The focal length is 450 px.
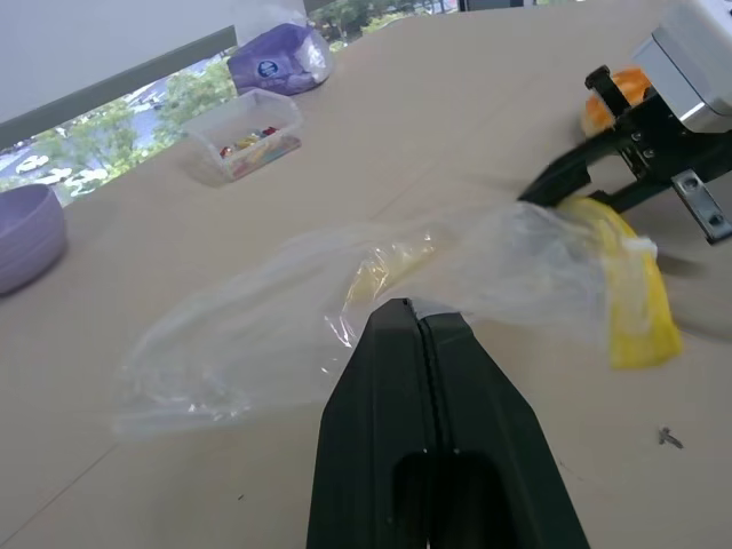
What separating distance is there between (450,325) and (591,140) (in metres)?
0.192

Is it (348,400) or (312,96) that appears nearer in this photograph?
(348,400)

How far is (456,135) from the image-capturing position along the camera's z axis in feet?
1.333

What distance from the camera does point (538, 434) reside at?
0.207ft

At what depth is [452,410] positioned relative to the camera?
62 millimetres

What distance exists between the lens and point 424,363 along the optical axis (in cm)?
7.1

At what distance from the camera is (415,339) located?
0.247 ft

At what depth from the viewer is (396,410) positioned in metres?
0.062

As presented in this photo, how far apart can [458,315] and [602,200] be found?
0.180 m

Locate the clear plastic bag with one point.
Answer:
[344, 310]

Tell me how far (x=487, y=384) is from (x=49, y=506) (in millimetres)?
245

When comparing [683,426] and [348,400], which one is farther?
[683,426]

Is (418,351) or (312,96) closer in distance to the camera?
(418,351)

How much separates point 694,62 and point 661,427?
0.135 m

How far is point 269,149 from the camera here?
1.557ft

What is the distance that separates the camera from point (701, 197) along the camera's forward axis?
0.620 feet

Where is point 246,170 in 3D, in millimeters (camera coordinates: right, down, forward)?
(-124, -111, 470)

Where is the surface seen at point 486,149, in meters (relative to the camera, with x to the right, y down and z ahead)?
(0.100, -0.106, 0.372)
